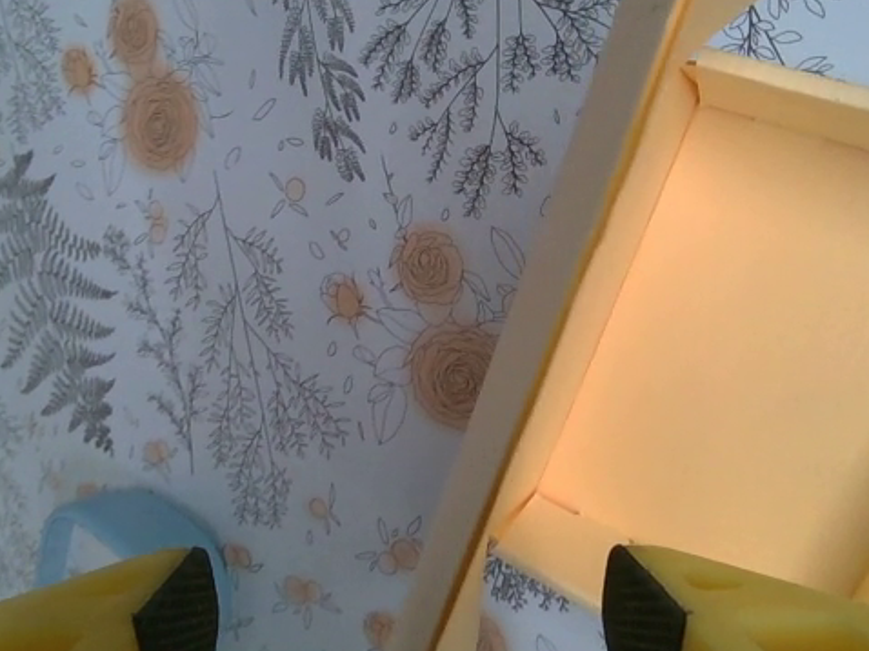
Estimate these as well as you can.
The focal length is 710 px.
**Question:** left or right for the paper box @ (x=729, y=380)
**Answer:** right

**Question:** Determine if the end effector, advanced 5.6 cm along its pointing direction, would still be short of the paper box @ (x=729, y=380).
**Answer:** Yes

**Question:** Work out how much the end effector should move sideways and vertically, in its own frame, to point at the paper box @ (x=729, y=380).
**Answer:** 10.2 cm right / 4.1 cm down

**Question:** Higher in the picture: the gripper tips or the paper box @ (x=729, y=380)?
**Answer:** The paper box @ (x=729, y=380)

